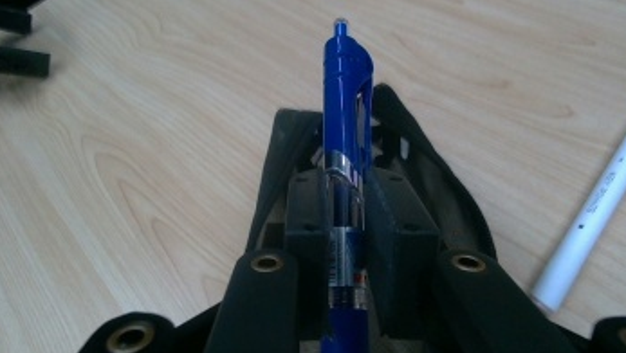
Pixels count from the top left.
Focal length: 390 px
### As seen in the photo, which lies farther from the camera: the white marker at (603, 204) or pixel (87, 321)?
Pixel (87, 321).

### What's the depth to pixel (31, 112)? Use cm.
Approximately 34.7 cm.

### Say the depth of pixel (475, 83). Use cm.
Approximately 26.8 cm.

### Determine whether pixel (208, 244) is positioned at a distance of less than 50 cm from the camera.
Yes.

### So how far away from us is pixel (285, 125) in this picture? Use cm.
Approximately 19.5 cm.

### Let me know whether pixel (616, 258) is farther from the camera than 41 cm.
No.

